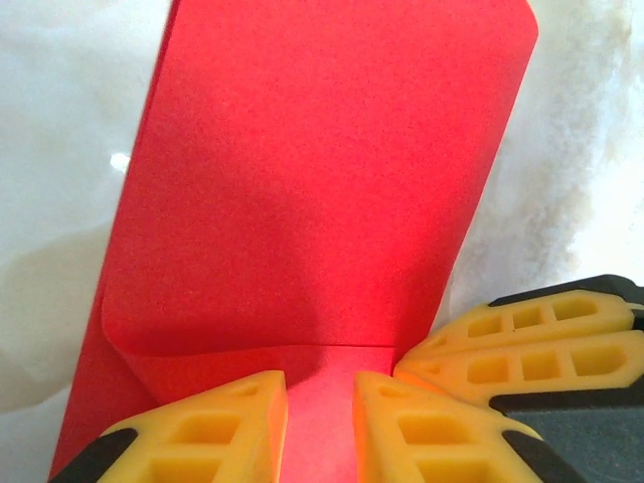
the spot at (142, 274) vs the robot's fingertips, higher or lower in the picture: higher
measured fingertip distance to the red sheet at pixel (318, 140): 0.06 m
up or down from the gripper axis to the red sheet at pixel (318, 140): up
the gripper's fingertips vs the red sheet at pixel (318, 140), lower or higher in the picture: lower
